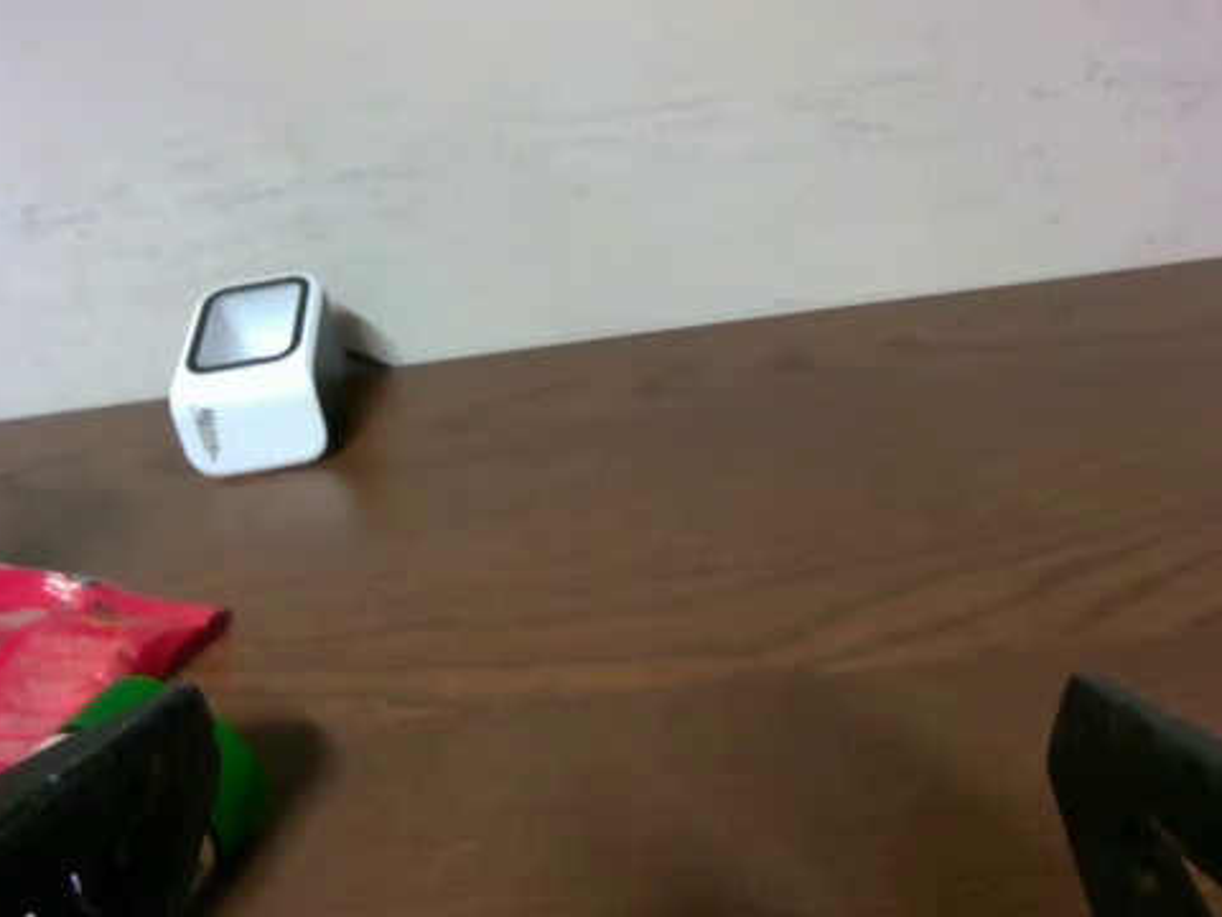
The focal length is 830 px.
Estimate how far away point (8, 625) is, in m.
0.345
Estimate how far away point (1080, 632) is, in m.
0.310
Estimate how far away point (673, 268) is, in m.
0.587
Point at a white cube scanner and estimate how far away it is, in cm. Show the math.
Pixel: (255, 396)
Edge pixels: (173, 390), (341, 362)
Apparent span = √((341 − 173)² + (390 − 362)²) = 170 px
Real span ≈ 10.1 cm
Distance from the camera = focal length × real span / apparent span = 830 × 10.1 / 170 = 49.3 cm
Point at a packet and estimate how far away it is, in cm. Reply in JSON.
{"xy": [57, 632], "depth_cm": 34.1}
